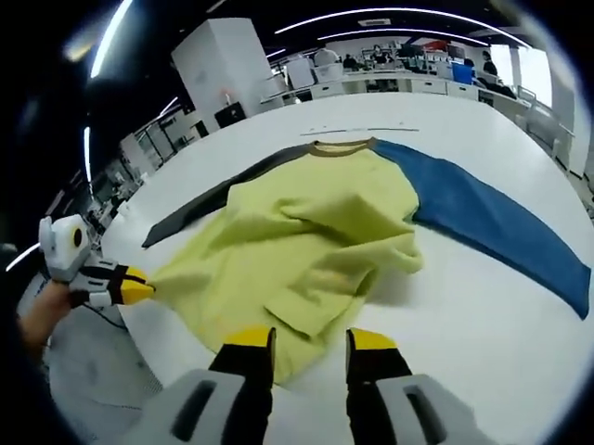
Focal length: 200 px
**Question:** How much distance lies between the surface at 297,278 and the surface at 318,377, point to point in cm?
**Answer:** roughly 9.2 centimeters

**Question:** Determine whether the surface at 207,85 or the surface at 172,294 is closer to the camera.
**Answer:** Closer: the surface at 172,294

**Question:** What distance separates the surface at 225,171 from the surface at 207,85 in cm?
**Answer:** 267.9 centimeters

